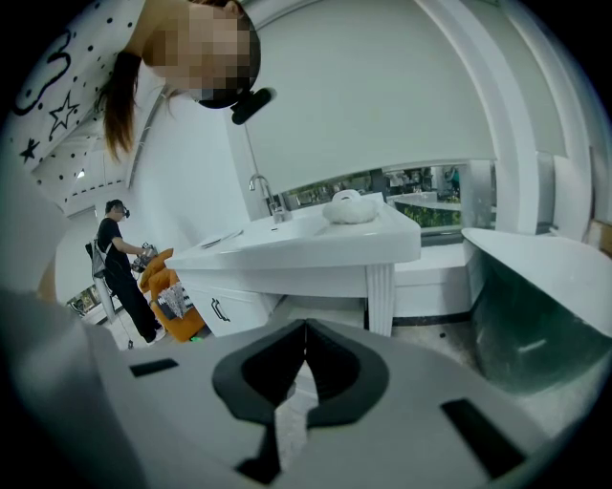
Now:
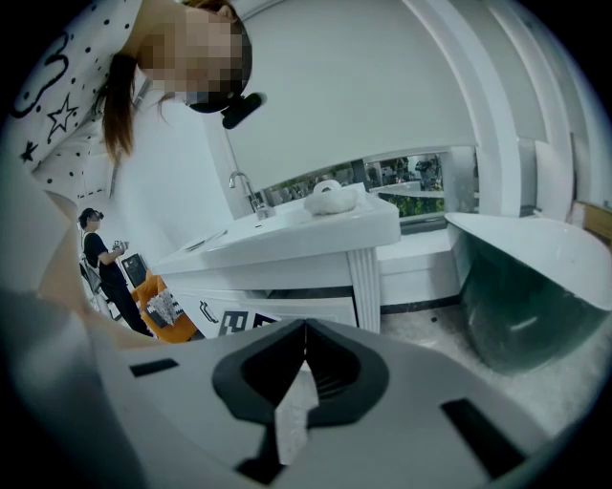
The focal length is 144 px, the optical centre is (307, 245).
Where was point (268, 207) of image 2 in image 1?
[285, 211]
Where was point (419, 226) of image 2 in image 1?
[434, 239]
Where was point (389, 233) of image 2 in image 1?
[409, 251]
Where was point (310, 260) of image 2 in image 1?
[328, 270]
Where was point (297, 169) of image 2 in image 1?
[316, 175]
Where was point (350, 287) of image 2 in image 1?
[365, 299]
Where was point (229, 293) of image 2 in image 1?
[242, 294]
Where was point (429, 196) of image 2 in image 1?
[446, 208]
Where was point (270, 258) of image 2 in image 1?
[289, 265]
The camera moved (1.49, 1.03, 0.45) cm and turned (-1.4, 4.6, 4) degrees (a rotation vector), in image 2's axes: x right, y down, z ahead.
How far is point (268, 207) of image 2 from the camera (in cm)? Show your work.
Match in image 1: (285, 211)
Lens distortion: small
With the camera's turn undone = (285, 211) rotated by (1.4, -4.6, -4) degrees = (270, 209)
Parallax in x = 270 − 268 = 2 px, too small to triangulate
Depth by eye ≈ 68.8 cm
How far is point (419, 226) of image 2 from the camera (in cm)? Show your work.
Match in image 1: (434, 239)
Lens distortion: too large to triangulate
Depth by eye ≈ 84.6 cm
